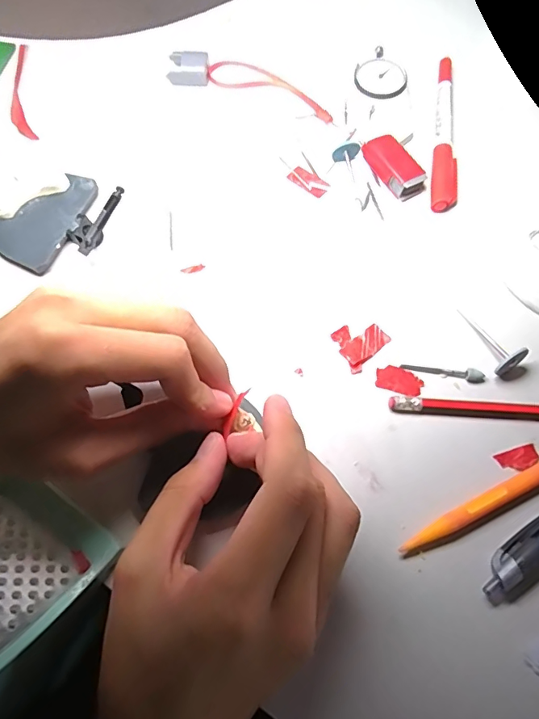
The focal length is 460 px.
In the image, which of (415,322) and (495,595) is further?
(415,322)

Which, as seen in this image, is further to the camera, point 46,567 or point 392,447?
point 392,447

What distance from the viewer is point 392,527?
0.766ft

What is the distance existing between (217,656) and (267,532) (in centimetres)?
4.1

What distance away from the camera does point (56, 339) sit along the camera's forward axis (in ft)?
0.528

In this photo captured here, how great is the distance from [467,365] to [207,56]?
0.292m

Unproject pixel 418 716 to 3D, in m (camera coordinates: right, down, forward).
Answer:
(0.066, 0.159, 0.205)

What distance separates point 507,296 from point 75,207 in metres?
0.275

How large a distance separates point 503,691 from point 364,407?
143 mm

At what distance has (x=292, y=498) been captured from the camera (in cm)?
15.4

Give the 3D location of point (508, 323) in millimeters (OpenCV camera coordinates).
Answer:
(142, -21, 273)

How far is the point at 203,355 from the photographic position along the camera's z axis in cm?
20.5

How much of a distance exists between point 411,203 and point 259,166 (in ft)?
0.348

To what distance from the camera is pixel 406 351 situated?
0.876 ft

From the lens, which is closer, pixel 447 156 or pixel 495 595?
pixel 495 595

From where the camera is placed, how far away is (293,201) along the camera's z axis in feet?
1.012

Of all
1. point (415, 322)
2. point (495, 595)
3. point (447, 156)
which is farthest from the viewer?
point (447, 156)

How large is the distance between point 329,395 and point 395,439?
0.141ft

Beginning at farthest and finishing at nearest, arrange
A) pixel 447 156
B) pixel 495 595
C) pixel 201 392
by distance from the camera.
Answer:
1. pixel 447 156
2. pixel 495 595
3. pixel 201 392

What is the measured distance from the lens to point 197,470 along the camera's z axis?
198 millimetres

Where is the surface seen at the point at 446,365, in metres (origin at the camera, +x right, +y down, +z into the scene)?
(0.101, 0.003, 0.262)

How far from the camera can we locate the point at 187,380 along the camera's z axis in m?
0.191

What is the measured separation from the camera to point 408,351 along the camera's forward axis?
26.7cm
